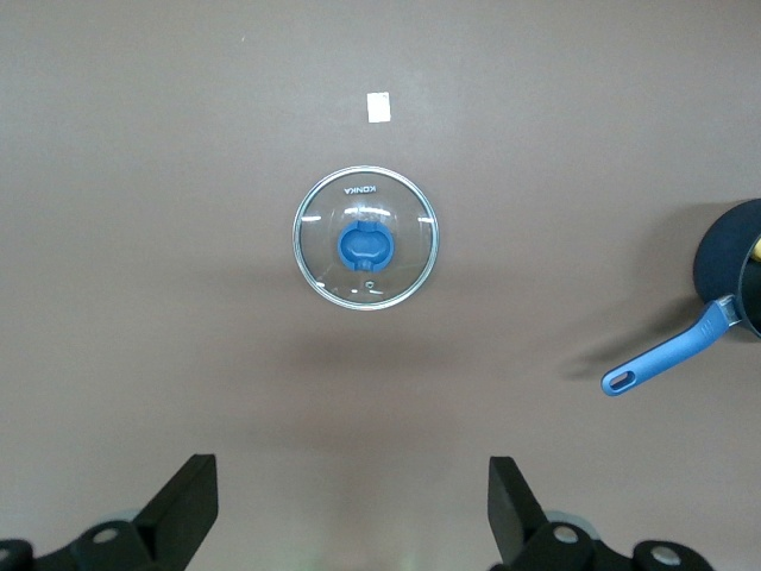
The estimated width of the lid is 6.7in.
